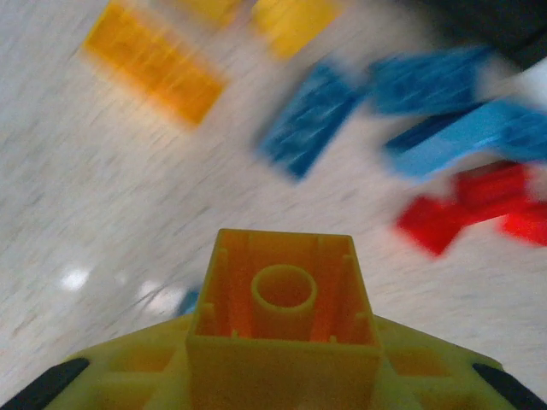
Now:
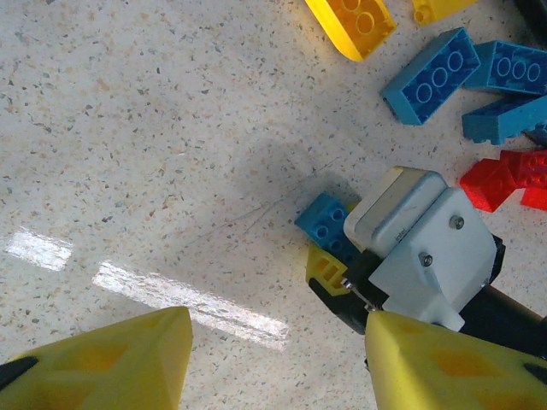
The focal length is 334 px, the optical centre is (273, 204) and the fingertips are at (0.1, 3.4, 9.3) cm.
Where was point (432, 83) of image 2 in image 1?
[304, 130]
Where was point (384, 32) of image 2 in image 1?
[214, 92]
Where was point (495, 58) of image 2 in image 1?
[392, 78]
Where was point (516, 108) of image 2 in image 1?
[435, 135]
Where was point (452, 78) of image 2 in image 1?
[329, 118]
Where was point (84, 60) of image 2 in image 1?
out of view
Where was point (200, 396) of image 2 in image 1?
out of view
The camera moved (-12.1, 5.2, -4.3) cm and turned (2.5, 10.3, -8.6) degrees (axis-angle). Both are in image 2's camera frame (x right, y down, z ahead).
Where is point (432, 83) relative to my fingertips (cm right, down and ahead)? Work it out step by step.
Match in image 1: (304, 130)
Lens distortion: small
With the camera's turn undone = (304, 130) rotated by (-2.5, -10.3, 8.6) degrees = (254, 146)
Disparity in x = 254 - 432 = -178 px
Pixels from centre = 254 - 273 = -19 px
Depth = (focal length × move right - pixels from centre × move ahead) / disparity = (334 × (-12.1) - (-19) × (-4.3)) / (-178) = (-4041.4 - 81.7) / (-178) = -4123.1 / (-178) = 23.2 cm
Right of the camera ≈ 11.1 cm
Down from the camera ≈ -8.5 cm
From the fingertips = (right, down, depth) - fingertips = (11.1, -8.5, 23.2) - (0.1, 3.4, 9.3) = (11.0, -11.9, 13.9) cm
Would closing now pinch that exact spot? no
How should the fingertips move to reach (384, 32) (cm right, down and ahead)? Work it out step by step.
Match in image 1: (214, 92)
Lens distortion: small
With the camera's turn undone = (214, 92) rotated by (-2.5, -10.3, 8.6) degrees = (168, 91)
Disparity in x = 168 - 384 = -216 px
Pixels from centre = 168 - 273 = -105 px
Depth = (focal length × move right - pixels from centre × move ahead) / disparity = (334 × (-12.1) - (-105) × (-4.3)) / (-216) = (-4041.4 - 451.5) / (-216) = -4492.9 / (-216) = 20.8 cm
Right of the camera ≈ 7.0 cm
Down from the camera ≈ -10.9 cm
From the fingertips = (right, down, depth) - fingertips = (7.0, -10.9, 20.8) - (0.1, 3.4, 9.3) = (6.9, -14.3, 11.5) cm
Would closing now pinch that exact spot? no
